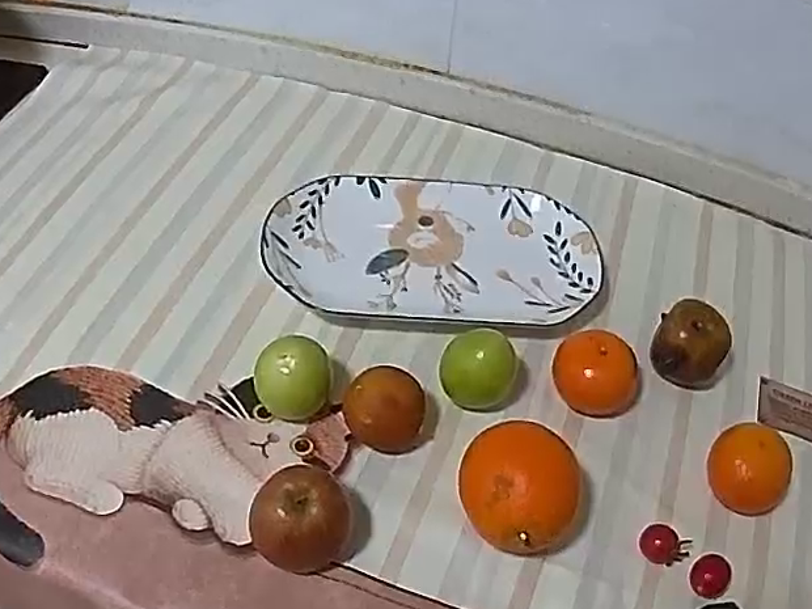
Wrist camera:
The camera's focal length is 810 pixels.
To reach the green apple at (x=296, y=363), does the brown apple at (x=689, y=345) need to go left or right, judging by the image? left
The plate at (x=347, y=245) is the destination. Which way should the brown apple at (x=689, y=345) be pushed: left or right? left
Compared to the brown apple at (x=689, y=345), is the plate at (x=347, y=245) down or up on screen? up
To be placed on the plate at (x=347, y=245), does the green apple at (x=296, y=363) have to go down or up in the frame? up
